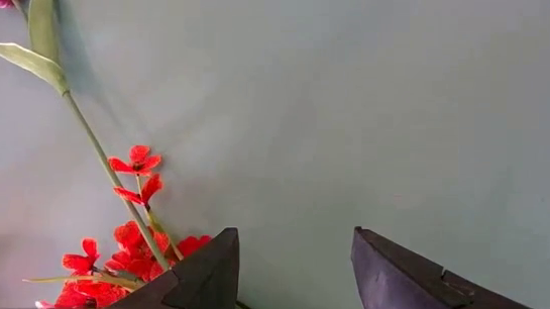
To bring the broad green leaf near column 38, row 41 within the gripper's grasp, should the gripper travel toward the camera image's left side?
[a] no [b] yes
b
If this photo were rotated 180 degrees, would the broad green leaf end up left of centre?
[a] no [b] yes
a
